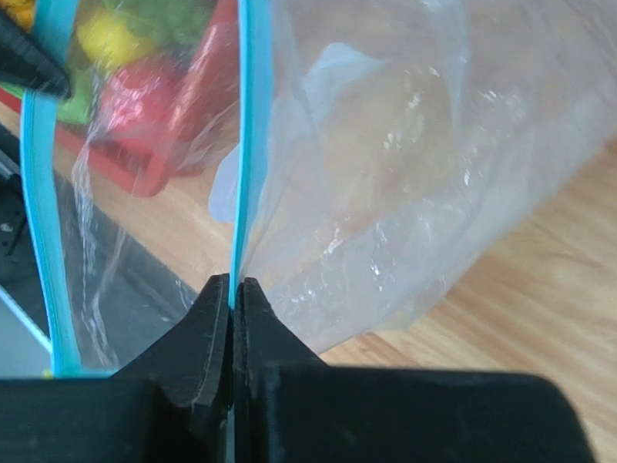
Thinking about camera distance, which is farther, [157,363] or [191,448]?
[157,363]

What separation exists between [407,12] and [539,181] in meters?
0.134

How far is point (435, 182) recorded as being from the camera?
13.25 inches

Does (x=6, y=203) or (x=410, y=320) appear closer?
(x=410, y=320)

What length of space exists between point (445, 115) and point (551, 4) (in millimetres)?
85

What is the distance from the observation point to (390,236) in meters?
0.346

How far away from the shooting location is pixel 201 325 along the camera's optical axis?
10.0cm

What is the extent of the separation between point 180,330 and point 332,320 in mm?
270

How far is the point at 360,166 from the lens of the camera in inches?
13.40

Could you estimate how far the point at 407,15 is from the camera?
33.0 centimetres

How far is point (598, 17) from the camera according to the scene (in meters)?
0.313

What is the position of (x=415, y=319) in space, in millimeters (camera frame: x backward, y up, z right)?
(-361, -61, 73)

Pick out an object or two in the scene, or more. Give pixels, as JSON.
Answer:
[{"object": "blue-green zipper", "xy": [250, 125]}]

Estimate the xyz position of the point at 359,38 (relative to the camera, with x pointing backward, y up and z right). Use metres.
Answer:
(-0.334, 0.127, 0.032)

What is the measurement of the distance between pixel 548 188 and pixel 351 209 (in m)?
0.119

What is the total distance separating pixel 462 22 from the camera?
0.324 m

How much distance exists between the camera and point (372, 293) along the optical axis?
355mm

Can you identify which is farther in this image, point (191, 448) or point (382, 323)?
point (382, 323)
